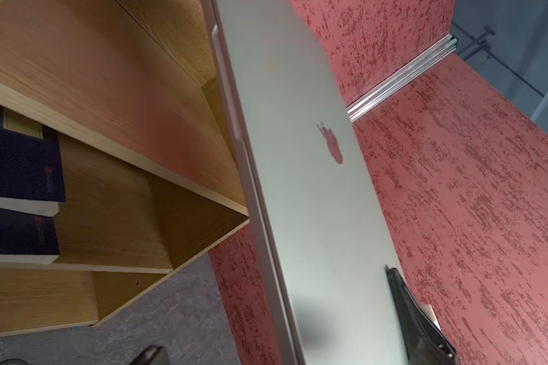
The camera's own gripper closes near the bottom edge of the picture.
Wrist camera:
Query: what correction lines the end effector up with the logo @ column 327, row 131? horizontal and vertical
Answer in mm.
Result: 29 right, 33 up
Query: what correction lines the end effector up with the laptop lid? horizontal and vertical
Answer in mm.
Result: 17 right, 6 up
Query: Would a 40 mm advance of the TCP along its approach vector fall short of the laptop lid? Yes or no?
Result: Yes.
Query: Is the logo @ column 327, row 131 still farther away than 360 mm along the line the tool tip is pointing? Yes or no?
Result: No.
